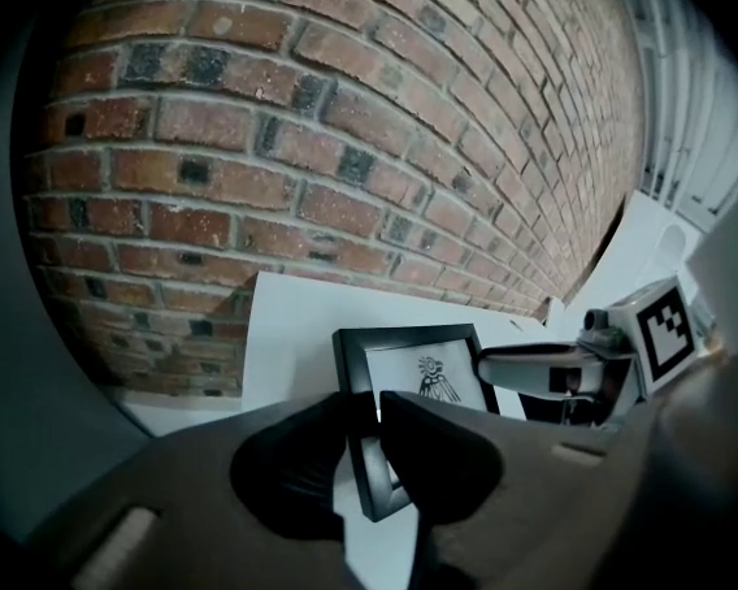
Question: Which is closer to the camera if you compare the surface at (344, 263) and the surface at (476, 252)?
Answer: surface at (344, 263)

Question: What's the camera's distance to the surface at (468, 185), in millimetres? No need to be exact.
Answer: 289

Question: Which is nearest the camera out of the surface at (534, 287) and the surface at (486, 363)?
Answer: surface at (486, 363)

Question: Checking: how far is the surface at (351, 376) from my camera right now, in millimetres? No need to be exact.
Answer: 106

